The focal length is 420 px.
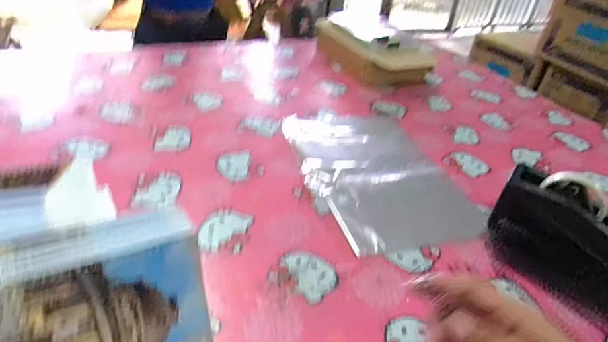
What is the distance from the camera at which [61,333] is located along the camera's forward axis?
0.354 m

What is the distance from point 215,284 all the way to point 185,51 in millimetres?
817

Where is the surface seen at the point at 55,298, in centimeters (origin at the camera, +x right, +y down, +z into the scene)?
(-20.5, 10.5, 34.4)

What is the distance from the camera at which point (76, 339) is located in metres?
0.362

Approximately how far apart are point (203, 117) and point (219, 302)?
1.474 feet

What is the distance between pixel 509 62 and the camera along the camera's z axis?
6.860 feet

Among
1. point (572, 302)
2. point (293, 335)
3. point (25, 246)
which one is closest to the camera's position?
point (25, 246)

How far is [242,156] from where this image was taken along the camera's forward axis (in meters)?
0.736

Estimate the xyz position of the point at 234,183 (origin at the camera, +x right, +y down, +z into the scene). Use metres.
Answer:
(-0.113, 0.020, 0.681)

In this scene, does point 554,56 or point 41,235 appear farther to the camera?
point 554,56

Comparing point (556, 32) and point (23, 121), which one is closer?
point (23, 121)

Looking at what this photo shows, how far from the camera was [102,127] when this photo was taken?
77.7 cm

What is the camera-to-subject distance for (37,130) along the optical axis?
75.5cm

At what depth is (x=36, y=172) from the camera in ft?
1.540

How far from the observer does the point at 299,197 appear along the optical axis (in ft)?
2.186

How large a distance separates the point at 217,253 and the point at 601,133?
3.179 ft

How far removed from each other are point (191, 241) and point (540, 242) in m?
0.481

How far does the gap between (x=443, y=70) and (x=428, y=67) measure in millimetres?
222

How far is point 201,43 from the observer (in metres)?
1.212

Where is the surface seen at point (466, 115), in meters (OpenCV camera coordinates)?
(0.382, -0.131, 0.975)

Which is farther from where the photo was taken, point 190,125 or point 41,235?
point 190,125

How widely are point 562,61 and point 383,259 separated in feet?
6.122

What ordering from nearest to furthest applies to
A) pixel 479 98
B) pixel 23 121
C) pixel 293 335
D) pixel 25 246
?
pixel 25 246, pixel 293 335, pixel 23 121, pixel 479 98
